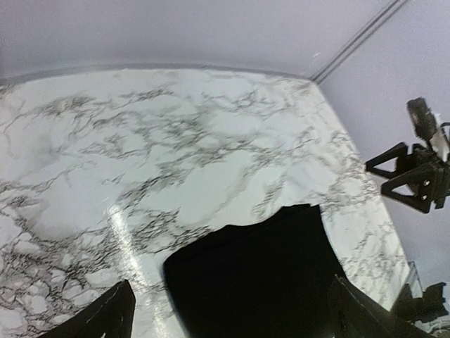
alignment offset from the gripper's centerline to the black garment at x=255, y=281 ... right by 1.4 inches, down by 7.5 inches
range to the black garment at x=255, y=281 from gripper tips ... 10.0 inches
